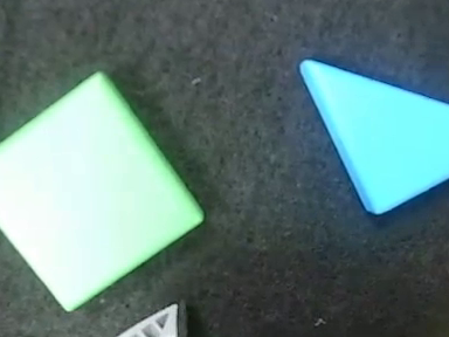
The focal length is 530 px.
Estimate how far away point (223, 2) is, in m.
0.107
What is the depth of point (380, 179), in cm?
10.8
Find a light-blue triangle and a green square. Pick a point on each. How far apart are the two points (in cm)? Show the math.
Light-blue triangle: at (399, 137), depth ≈ 10.6 cm
Green square: at (84, 191), depth ≈ 10.6 cm
Offset across the image ≈ 6.3 cm
Depth offset = 10.6 − 10.6 = 0.0 cm
Straight-line distance = √(offset across the image² + depth offset²) = √(6.3² + 0.0²) = 6.3 cm
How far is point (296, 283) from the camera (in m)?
0.122
